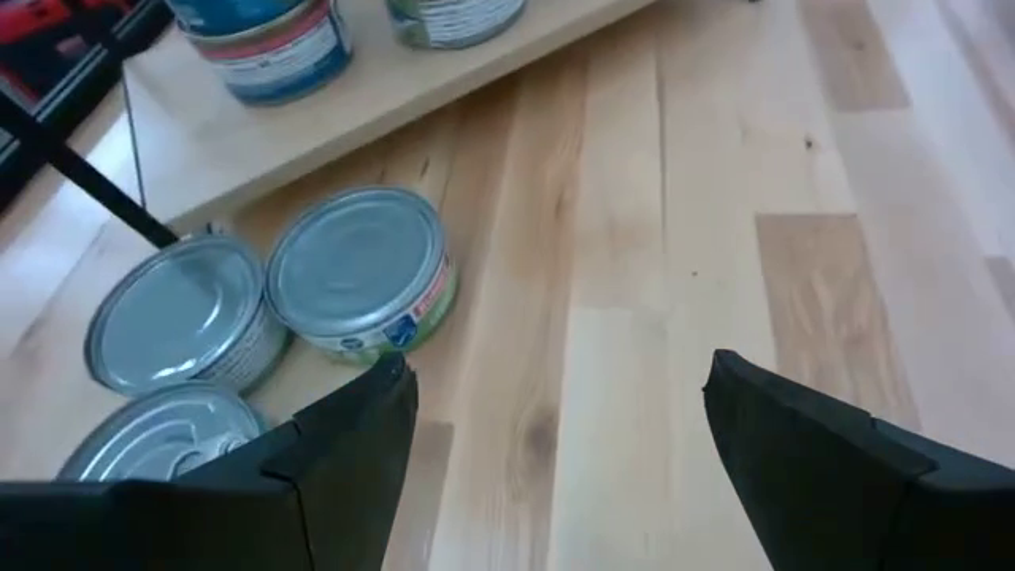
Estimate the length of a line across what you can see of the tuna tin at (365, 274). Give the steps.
Physical span: about 8.1 cm
Opposite edges: (271, 306), (444, 248)
Apparent span = sqrt((444 - 271)^2 + (306 - 248)^2) = 182 px
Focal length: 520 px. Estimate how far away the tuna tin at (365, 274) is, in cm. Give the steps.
Distance from the camera = focal length * physical span / apparent span = 520 * 8.1 / 182 = 23.1 cm
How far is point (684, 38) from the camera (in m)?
0.339
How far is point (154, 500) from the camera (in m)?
0.039
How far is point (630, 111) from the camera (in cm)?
30.8
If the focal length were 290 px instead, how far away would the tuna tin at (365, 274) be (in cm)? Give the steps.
Distance from the camera = focal length * physical span / apparent span = 290 * 8.1 / 182 = 12.9 cm
